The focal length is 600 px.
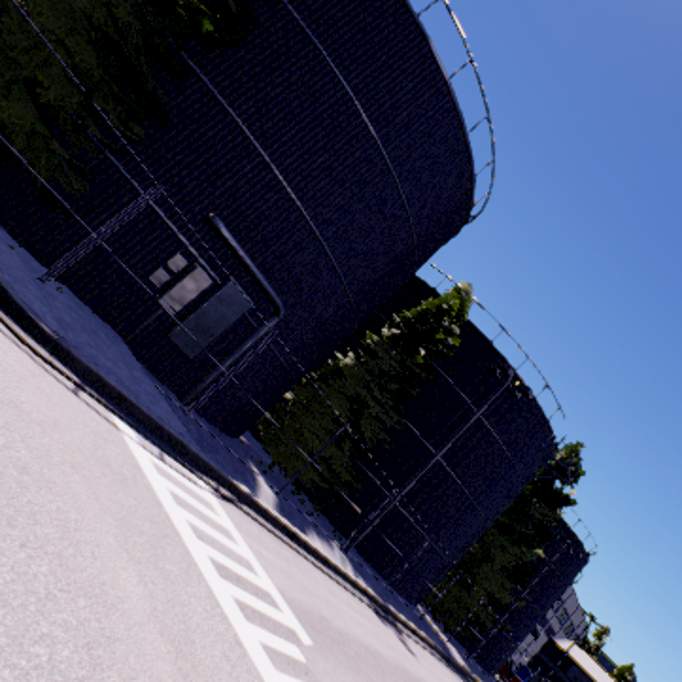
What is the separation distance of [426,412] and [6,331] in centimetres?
2481

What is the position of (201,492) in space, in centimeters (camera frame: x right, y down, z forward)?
(-245, 260, 1106)

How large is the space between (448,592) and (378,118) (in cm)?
3384

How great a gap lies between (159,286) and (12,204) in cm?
383

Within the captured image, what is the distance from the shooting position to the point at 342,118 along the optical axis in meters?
16.7

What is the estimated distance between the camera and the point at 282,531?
49.0 feet

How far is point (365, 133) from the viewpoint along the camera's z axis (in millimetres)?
17139

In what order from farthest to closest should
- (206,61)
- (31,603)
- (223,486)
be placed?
(206,61)
(223,486)
(31,603)

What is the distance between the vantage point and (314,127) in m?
16.4

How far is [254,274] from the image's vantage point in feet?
54.5

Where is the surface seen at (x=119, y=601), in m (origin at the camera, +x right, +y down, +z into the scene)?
(-1.77, 2.06, 5.15)

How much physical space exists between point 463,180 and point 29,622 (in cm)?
1928

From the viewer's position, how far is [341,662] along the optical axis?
10.1 meters

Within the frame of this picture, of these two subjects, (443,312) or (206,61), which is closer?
(206,61)

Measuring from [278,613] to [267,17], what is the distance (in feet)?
46.2

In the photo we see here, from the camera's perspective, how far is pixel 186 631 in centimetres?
582

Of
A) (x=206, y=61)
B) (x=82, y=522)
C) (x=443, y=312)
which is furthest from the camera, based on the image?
(x=443, y=312)

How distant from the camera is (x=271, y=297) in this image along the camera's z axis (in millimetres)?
17239

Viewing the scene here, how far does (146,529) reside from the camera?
704cm

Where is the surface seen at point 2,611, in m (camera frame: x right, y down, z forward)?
(-1.97, 1.55, 3.78)

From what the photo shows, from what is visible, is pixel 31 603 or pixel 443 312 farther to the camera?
pixel 443 312

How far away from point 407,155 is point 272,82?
4.77m

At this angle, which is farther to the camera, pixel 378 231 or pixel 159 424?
pixel 378 231
